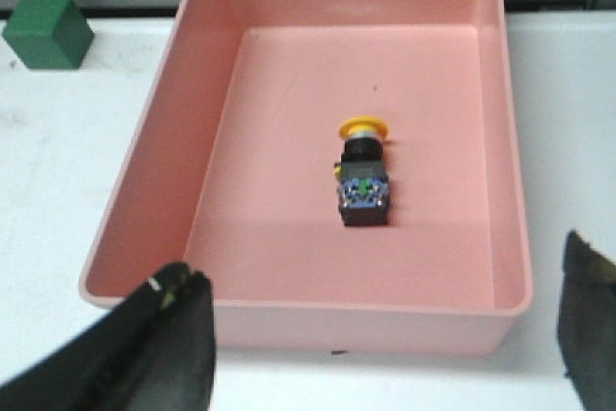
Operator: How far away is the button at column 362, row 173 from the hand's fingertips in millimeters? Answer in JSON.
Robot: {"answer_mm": 328}
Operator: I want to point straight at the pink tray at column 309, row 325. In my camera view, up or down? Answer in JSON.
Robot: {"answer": "down"}
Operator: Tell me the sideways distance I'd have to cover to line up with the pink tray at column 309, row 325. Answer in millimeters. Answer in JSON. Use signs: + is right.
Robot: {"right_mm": -37}
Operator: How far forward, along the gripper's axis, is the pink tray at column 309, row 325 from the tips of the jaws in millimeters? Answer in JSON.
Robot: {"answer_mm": 191}
